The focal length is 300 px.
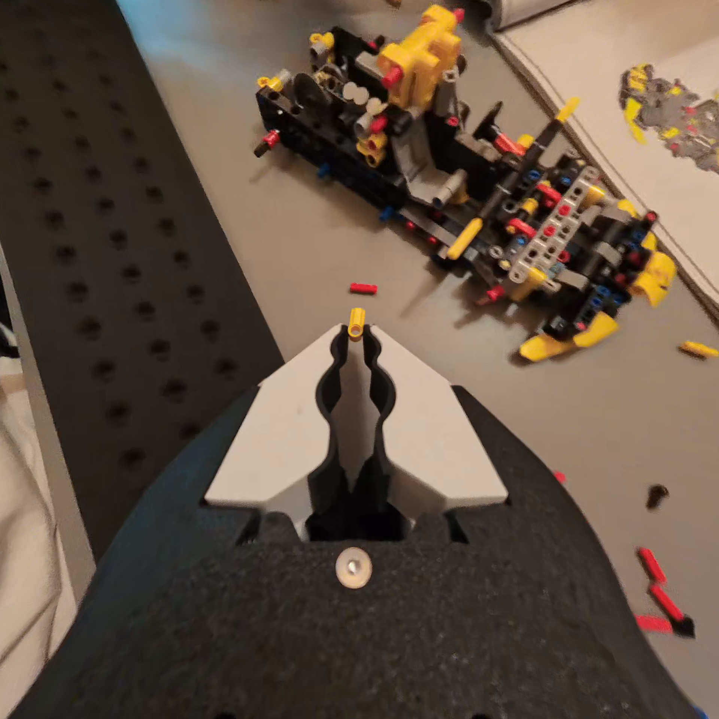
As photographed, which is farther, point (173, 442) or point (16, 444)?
point (16, 444)

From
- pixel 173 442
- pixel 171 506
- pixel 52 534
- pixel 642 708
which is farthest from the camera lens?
pixel 52 534

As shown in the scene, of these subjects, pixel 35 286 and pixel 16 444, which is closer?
pixel 35 286

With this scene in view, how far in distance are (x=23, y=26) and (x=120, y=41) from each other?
1.98 inches

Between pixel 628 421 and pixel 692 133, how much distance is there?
207mm

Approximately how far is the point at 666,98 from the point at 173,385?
0.363 meters

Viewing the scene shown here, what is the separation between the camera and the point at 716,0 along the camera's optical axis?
0.229 m

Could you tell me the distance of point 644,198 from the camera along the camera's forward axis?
192 mm

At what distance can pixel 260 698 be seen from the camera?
3.8cm

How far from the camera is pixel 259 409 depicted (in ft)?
0.284

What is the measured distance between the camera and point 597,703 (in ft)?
0.122

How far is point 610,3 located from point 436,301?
0.277 metres

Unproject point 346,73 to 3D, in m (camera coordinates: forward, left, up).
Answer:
(0.182, 0.008, 0.173)

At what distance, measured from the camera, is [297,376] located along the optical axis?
0.100 m

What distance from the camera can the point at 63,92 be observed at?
17.1 cm

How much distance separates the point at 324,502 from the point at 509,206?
0.174 meters

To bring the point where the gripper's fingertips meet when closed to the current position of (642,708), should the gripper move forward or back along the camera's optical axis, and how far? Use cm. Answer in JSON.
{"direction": "back", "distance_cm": 11.5}

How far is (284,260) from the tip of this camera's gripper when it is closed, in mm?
68

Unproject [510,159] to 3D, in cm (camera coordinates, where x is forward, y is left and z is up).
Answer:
(14.9, -7.4, 9.9)

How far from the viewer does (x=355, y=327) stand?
0.149 m

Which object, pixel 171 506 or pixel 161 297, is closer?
pixel 171 506

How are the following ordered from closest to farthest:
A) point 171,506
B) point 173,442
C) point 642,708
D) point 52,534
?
point 642,708, point 171,506, point 173,442, point 52,534

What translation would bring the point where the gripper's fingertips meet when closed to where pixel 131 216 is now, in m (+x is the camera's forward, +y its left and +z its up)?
(0.005, 0.118, 0.060)

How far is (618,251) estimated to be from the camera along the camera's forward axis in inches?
6.21

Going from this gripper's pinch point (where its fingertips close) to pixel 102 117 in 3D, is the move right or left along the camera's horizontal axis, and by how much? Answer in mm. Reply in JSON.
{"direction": "left", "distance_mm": 144}

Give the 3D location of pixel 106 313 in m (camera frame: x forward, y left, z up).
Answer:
(0.143, 0.120, 0.022)

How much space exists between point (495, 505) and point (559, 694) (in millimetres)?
28
